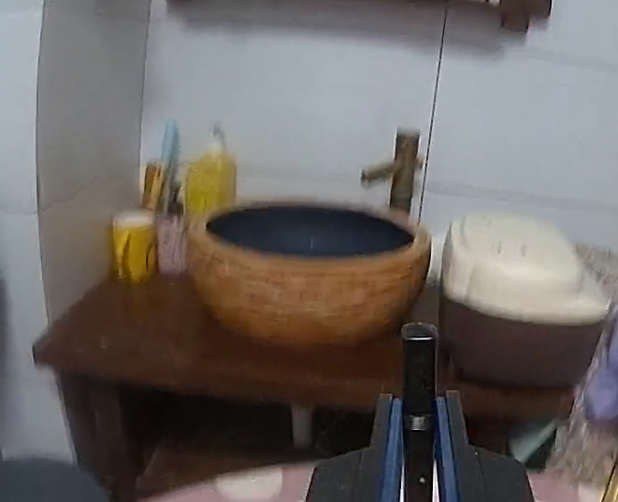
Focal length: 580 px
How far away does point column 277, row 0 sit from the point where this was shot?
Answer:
It's roughly 105.2 cm from the lens.
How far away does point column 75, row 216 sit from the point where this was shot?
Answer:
It's roughly 91.1 cm from the lens.
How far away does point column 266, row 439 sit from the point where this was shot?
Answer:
It's roughly 101.1 cm from the lens.
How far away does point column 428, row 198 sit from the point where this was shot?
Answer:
It's roughly 113.9 cm from the lens.
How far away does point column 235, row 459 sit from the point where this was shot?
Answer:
It's roughly 95.3 cm from the lens.
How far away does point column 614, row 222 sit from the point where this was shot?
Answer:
It's roughly 111.0 cm from the lens.
